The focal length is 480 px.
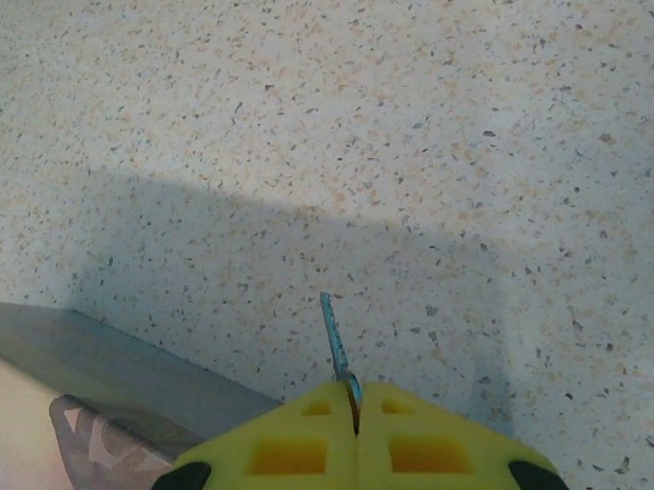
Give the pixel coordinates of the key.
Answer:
[335, 344]

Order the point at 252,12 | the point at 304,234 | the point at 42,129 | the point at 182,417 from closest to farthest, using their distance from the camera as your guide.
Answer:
the point at 182,417, the point at 304,234, the point at 252,12, the point at 42,129

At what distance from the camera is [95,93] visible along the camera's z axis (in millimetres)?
293

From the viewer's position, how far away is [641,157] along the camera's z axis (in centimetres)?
15.2

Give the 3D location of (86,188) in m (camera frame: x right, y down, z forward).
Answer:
(-0.135, -0.032, 0.275)

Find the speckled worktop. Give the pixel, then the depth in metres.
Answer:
(471, 115), 0.182 metres

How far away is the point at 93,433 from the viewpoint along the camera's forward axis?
12.1 cm

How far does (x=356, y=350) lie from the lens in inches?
7.15

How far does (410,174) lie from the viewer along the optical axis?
188 millimetres

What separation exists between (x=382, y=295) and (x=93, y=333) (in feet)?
0.42

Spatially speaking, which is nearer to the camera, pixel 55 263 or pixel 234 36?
pixel 234 36

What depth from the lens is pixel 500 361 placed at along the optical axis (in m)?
0.16

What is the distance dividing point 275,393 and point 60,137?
0.712 feet

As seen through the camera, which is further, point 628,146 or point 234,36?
point 234,36

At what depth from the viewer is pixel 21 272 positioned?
0.931 ft

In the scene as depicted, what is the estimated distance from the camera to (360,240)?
0.627 ft

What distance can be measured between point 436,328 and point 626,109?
0.10 metres

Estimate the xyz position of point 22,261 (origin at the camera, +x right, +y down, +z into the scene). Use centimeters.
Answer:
(-17.6, 0.9, 28.6)

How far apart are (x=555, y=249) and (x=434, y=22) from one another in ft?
0.36
